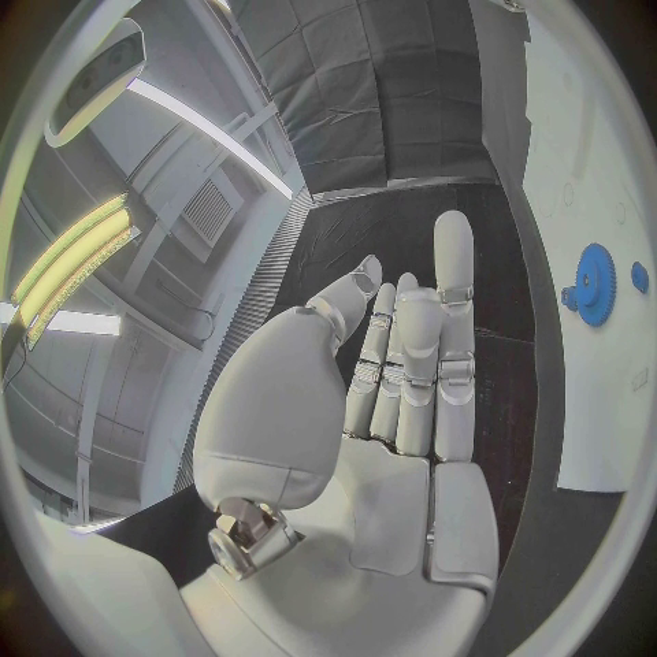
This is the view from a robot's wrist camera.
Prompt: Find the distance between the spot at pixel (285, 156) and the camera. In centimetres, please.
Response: Approximately 213.2 cm

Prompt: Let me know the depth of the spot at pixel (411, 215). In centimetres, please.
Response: Approximately 91.2 cm

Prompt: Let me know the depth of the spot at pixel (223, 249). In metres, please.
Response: Approximately 1.744 m

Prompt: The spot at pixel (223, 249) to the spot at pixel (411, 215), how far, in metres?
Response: Approximately 1.829 m

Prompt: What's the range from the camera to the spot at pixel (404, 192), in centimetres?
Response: Approximately 100.9 cm

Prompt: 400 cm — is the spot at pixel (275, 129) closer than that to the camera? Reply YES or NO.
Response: YES

